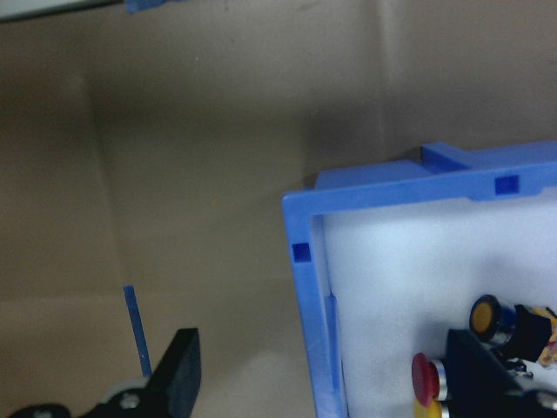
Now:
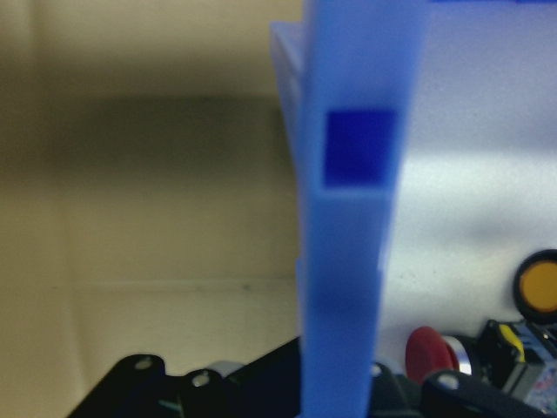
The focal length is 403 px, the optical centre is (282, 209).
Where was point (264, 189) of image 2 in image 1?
out of view
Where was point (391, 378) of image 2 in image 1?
on the gripper
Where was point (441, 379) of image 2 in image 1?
on the gripper
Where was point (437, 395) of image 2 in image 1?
on the gripper
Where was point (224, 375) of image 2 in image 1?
on the gripper
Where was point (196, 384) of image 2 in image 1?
on the gripper
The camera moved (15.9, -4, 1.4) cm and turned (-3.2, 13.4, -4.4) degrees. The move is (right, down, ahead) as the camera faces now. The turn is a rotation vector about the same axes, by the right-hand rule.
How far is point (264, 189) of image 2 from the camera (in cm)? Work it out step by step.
Same point in image 1: out of view, so can't triangulate
Depth ≈ 32.2 cm
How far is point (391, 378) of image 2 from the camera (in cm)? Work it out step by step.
Same point in image 1: it moves with the camera, so can't triangulate
Depth ≈ 11.6 cm
